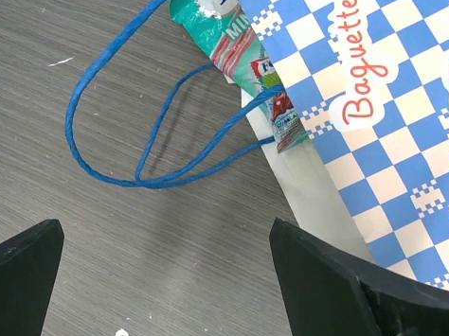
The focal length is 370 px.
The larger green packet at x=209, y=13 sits 195 mm from the gripper's fingertips.
